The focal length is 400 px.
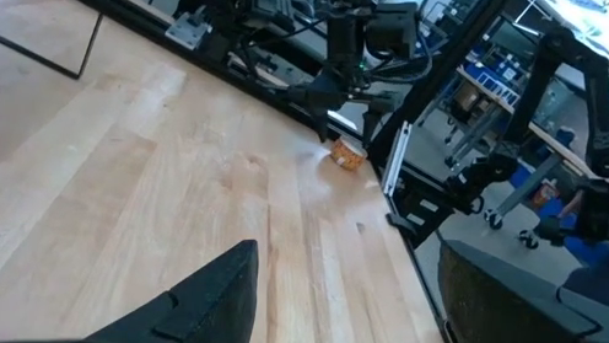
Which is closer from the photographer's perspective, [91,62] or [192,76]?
[91,62]

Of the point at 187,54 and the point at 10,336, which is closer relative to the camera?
the point at 10,336

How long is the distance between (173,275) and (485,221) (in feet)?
12.747

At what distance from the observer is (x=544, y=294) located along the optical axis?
0.070 metres

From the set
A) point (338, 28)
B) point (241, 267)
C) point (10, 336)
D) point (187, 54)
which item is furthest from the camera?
point (187, 54)

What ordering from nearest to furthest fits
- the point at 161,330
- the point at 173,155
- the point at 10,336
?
the point at 161,330 → the point at 10,336 → the point at 173,155

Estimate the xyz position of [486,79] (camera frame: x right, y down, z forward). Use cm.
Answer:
(202.0, -101.8, 439.8)

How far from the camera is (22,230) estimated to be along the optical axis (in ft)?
0.903

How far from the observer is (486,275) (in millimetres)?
80

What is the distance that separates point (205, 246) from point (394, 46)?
389 mm

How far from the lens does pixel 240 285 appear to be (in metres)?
0.085

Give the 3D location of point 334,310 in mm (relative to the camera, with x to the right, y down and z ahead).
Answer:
(30, 137, 388)

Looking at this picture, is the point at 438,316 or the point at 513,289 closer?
the point at 513,289

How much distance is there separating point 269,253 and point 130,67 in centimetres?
33.8

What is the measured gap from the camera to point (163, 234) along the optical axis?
1.132 feet

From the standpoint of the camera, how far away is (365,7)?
0.575 metres

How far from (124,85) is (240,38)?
251 millimetres

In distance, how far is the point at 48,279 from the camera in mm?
258

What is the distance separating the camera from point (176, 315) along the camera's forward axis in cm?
6.5

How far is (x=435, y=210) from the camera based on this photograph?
2.863ft

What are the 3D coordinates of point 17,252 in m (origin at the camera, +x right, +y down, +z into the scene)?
(-0.190, 0.054, 0.261)

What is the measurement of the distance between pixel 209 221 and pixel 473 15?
57.8 centimetres

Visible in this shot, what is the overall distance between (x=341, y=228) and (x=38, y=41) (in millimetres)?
433
